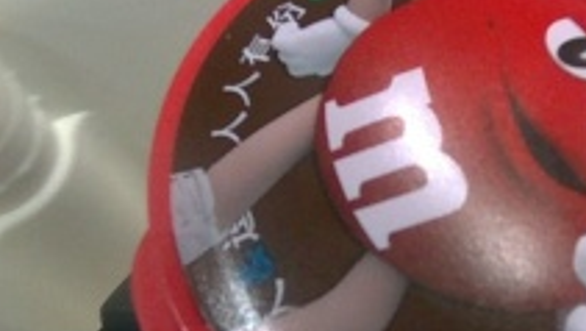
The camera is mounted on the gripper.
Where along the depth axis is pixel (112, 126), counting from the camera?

about 103 mm

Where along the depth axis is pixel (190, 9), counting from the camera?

about 91 mm

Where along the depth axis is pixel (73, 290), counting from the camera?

about 104 mm

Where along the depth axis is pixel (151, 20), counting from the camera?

about 90 mm

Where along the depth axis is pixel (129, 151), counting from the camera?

about 109 mm

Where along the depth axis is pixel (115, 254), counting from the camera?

about 108 mm

